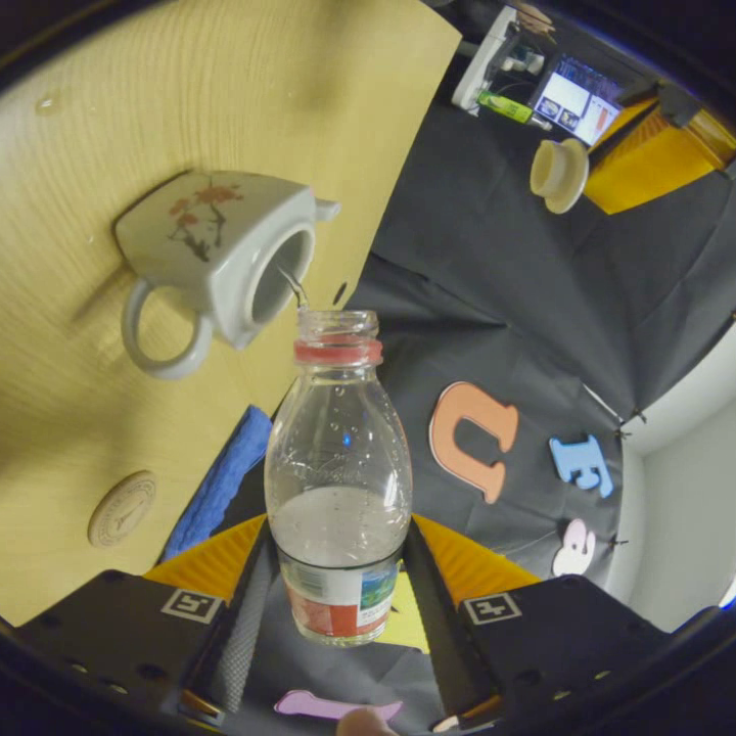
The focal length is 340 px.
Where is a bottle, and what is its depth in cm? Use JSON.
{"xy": [335, 456], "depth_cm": 11.0}
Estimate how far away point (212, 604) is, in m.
0.069
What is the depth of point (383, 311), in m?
0.857
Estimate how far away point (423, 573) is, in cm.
10.2
